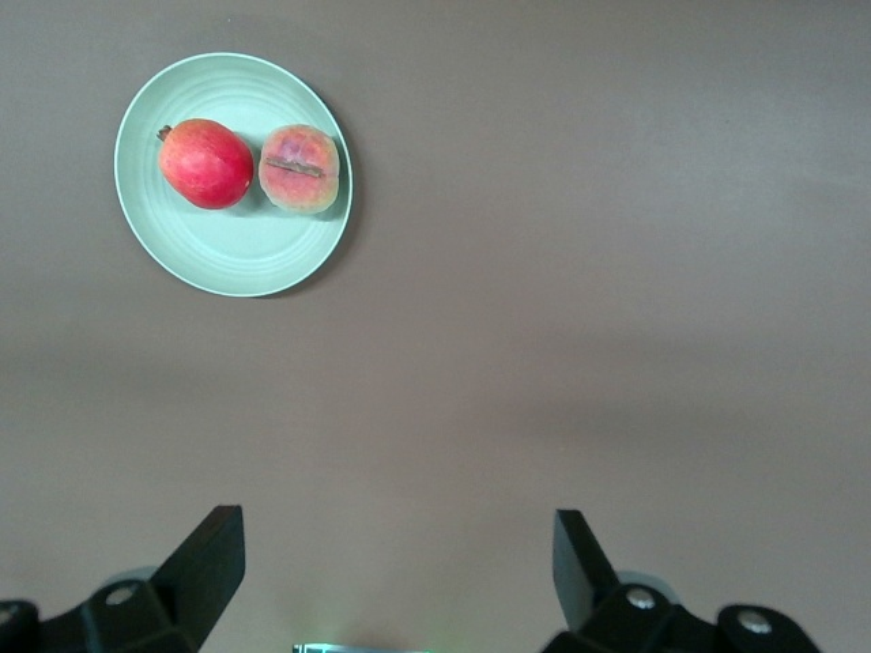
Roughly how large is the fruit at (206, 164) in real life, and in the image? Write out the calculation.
Physical span ≈ 7.7 cm
Opposite edges: (206, 120), (206, 208)
Apparent span = 208 - 120 = 88 px
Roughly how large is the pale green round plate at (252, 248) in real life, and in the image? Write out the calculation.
Physical span ≈ 22.7 cm
Opposite edges: (233, 53), (233, 295)
Apparent span = 295 - 53 = 242 px
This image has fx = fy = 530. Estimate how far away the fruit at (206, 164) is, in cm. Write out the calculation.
Depth = focal length · physical span / apparent span = 530 · 7.7 / 88 = 46.4 cm
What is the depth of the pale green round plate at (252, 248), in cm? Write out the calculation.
Depth = focal length · physical span / apparent span = 530 · 22.7 / 242 = 49.7 cm
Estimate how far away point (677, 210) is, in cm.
53.9
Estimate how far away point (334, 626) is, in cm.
65.8
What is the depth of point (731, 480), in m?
0.614
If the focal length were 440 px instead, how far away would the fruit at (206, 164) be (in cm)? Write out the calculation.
Depth = focal length · physical span / apparent span = 440 · 7.7 / 88 = 38.5 cm
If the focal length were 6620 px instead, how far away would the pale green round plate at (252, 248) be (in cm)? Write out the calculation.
Depth = focal length · physical span / apparent span = 6620 · 22.7 / 242 = 621.0 cm
